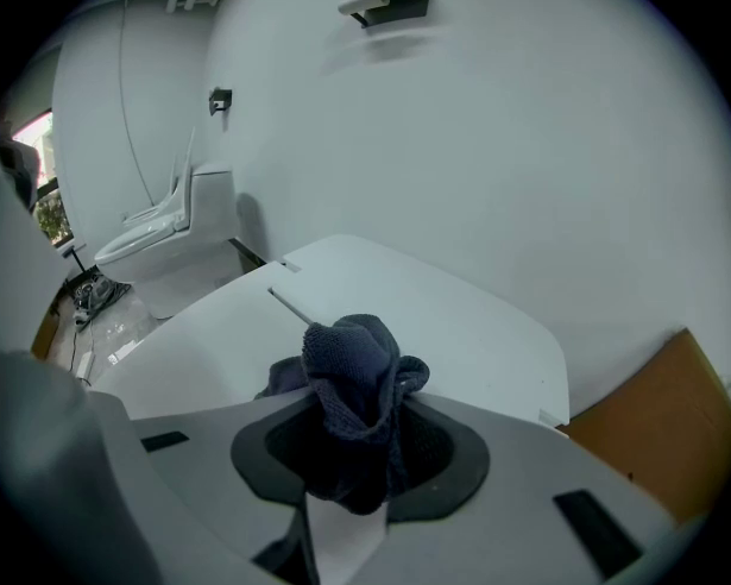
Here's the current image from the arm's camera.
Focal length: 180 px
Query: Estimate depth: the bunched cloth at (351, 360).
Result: 84 mm.
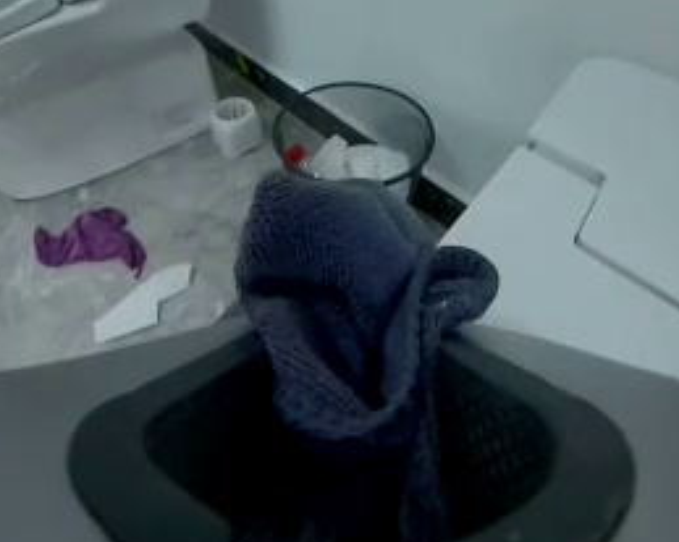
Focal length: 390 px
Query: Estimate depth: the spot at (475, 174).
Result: 618 mm.
